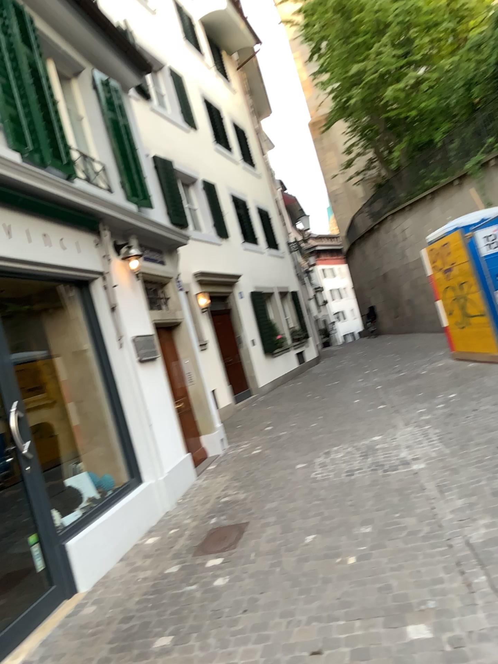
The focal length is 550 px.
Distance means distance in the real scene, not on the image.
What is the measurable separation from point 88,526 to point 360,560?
215cm

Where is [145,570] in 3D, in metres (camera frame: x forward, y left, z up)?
(3.97, 0.75, -1.73)

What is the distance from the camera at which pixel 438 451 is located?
492 cm

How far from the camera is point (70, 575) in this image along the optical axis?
12.6 ft

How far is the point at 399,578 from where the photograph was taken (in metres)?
2.93

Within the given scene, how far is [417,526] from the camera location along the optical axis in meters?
3.50

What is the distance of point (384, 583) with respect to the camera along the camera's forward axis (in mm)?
2920

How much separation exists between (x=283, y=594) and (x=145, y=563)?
55.9 inches

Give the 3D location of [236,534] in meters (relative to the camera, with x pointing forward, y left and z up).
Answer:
(4.21, 0.11, -1.56)

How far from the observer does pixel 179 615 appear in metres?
3.18

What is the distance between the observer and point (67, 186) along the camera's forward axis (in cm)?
469

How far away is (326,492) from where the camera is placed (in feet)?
15.1

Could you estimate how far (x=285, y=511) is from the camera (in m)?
4.43

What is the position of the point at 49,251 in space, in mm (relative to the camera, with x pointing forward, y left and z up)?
(4551, 1653, 647)
